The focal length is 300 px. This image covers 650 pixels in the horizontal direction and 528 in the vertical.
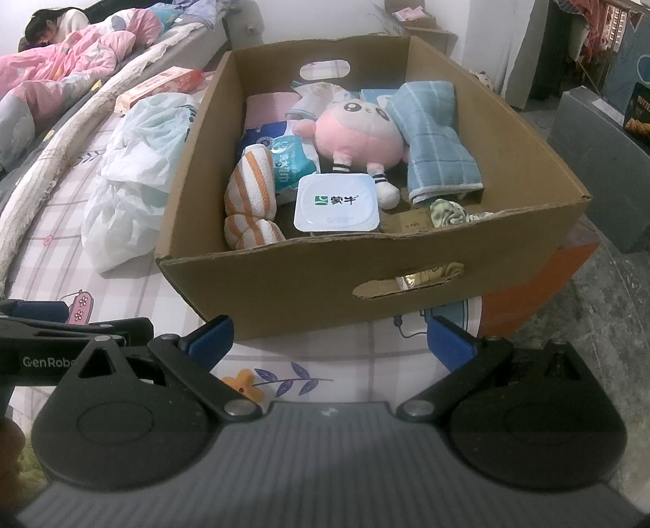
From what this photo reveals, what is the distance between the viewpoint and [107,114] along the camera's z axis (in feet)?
1.611

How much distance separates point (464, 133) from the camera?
27.5 centimetres

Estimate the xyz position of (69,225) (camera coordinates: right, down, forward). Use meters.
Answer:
(-0.354, -0.034, 0.298)

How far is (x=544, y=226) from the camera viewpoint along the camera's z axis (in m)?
0.157

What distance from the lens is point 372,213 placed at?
21.4cm

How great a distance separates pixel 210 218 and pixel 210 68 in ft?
4.587

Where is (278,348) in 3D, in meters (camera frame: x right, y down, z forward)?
(-0.039, 0.075, 0.221)

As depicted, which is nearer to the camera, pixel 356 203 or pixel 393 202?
pixel 356 203

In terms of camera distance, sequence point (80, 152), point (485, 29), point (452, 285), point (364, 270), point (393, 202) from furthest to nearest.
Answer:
1. point (485, 29)
2. point (80, 152)
3. point (393, 202)
4. point (452, 285)
5. point (364, 270)

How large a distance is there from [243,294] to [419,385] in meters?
0.143

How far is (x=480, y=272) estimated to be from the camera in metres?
0.190

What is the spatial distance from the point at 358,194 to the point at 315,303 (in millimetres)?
91

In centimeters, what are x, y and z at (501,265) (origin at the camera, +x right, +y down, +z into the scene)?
(12.2, 1.1, 18.9)

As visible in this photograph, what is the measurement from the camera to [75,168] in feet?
1.243

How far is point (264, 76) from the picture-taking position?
0.327m

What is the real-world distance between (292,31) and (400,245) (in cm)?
192.4

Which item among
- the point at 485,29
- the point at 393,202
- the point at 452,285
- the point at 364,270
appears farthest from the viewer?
the point at 485,29

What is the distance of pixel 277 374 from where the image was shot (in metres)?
0.210

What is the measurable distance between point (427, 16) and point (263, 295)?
181.0 cm

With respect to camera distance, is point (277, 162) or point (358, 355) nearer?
point (358, 355)

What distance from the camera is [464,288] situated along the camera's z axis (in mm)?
206

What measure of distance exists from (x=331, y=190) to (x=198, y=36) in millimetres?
1194
